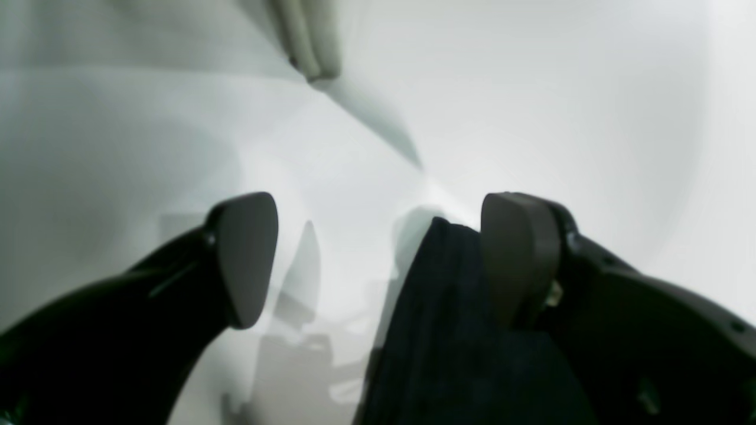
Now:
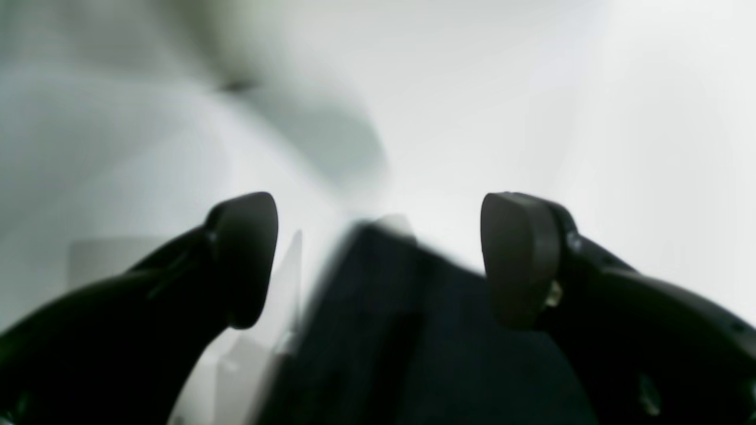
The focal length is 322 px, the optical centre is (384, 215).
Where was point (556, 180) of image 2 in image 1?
[689, 146]
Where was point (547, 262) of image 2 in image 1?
on the gripper
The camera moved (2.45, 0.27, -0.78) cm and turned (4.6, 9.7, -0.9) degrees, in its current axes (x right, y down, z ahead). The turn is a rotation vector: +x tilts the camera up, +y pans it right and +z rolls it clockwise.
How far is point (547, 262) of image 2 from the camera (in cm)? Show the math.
In image 1: it moves with the camera, so can't triangulate
Depth by eye ≈ 7.1 cm
